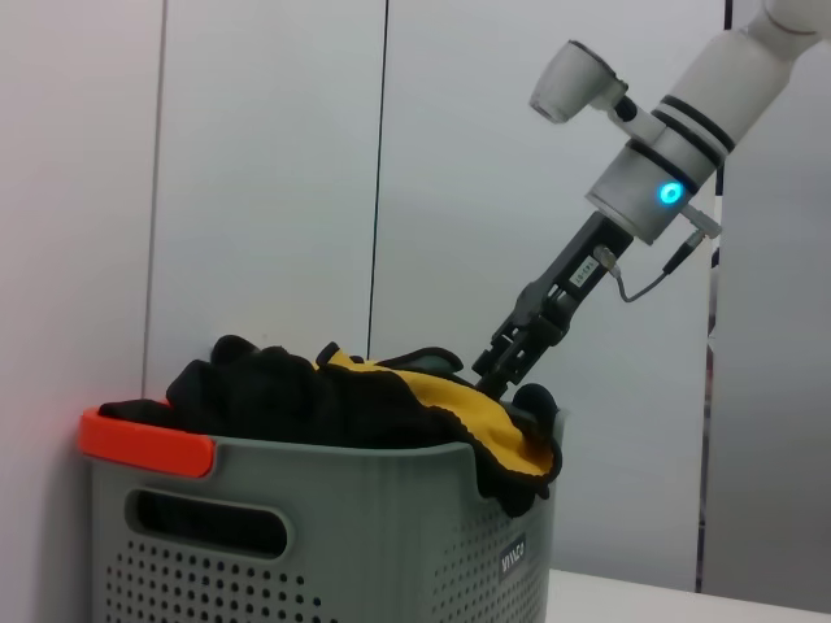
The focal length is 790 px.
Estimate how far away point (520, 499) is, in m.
0.493
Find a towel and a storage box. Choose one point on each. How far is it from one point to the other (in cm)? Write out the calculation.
Towel: at (481, 421), depth ≈ 51.5 cm
Storage box: at (365, 547), depth ≈ 42.0 cm
Offset across the image ≈ 8.8 cm
Depth offset = 51.5 − 42.0 = 9.5 cm
Distance = √(offset across the image² + depth offset²) = √(8.8² + 9.5²) = 12.9 cm
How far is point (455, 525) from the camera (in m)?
0.459
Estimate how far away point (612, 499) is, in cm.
90.8
